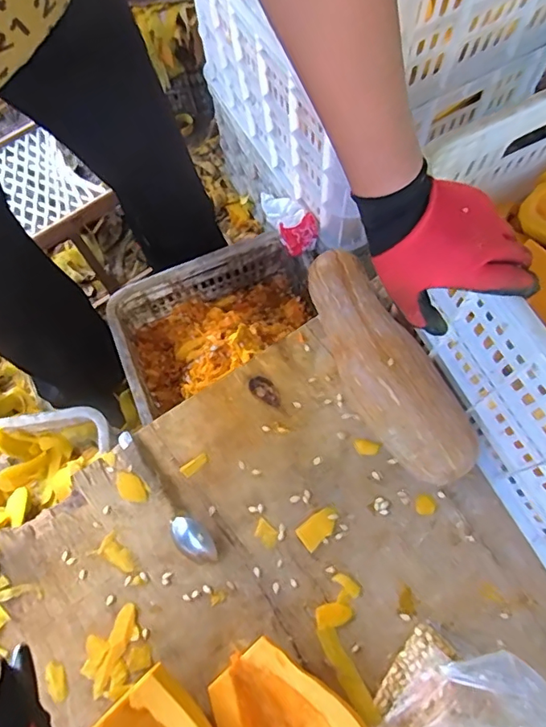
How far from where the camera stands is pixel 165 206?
2.807 feet

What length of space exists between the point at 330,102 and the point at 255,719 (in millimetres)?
615

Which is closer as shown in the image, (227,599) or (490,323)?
(490,323)

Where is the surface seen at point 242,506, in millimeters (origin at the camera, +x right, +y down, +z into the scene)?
(-40, 185, 673)

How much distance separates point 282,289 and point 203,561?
60.2 centimetres

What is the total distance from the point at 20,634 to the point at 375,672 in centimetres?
42.9

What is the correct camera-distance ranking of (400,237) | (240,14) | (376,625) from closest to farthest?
(400,237), (376,625), (240,14)

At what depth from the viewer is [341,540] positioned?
25.95 inches

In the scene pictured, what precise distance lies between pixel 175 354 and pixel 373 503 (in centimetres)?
45.3

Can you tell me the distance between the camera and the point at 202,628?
63.1 centimetres

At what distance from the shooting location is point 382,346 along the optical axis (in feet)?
2.060

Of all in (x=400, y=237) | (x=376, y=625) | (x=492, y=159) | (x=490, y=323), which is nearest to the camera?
(x=400, y=237)

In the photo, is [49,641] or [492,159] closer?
[492,159]

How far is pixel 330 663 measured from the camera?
613 mm

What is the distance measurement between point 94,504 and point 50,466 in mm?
173

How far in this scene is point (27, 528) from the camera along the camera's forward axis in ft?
2.234

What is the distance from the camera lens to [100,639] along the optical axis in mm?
633

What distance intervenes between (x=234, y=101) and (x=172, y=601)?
0.867 meters

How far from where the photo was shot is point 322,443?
71.6 cm

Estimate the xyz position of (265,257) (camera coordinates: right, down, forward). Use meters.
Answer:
(-0.014, -0.208, 0.990)

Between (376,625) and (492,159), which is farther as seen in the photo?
(376,625)

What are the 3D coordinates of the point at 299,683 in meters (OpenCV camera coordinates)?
(0.028, 0.335, 0.551)

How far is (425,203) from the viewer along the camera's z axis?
1.359 feet
